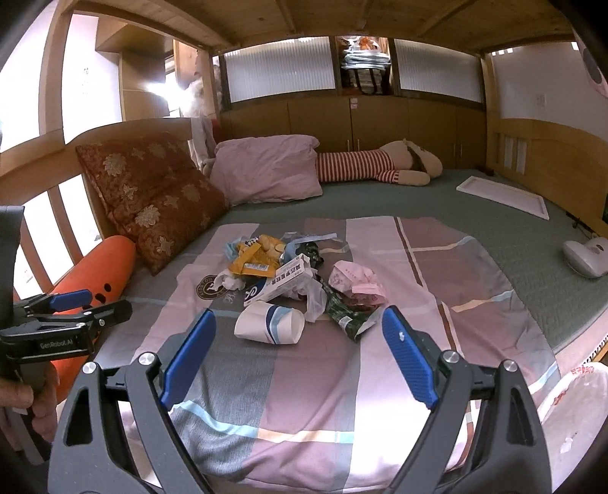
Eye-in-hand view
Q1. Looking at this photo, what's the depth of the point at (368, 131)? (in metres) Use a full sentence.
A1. In camera coordinates, the point at (368, 131) has a depth of 1.279 meters.

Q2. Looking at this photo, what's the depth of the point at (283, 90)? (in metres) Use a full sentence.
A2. In camera coordinates, the point at (283, 90) has a depth of 1.262 meters.

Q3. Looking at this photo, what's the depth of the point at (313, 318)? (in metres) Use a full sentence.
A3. In camera coordinates, the point at (313, 318) has a depth of 0.360 meters.

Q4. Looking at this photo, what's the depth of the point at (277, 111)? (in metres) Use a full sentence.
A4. In camera coordinates, the point at (277, 111) has a depth of 1.270 meters.

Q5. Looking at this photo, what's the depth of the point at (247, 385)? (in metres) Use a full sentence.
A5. In camera coordinates, the point at (247, 385) has a depth of 0.268 meters.

